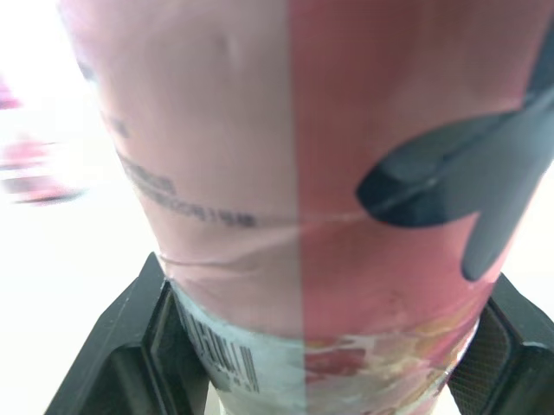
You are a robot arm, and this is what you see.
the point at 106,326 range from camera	59 millimeters.
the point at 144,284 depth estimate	66 millimeters.
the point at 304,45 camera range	34 millimeters.
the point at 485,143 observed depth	41 millimeters.
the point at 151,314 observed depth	60 millimeters.
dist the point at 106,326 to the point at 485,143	65 millimeters.
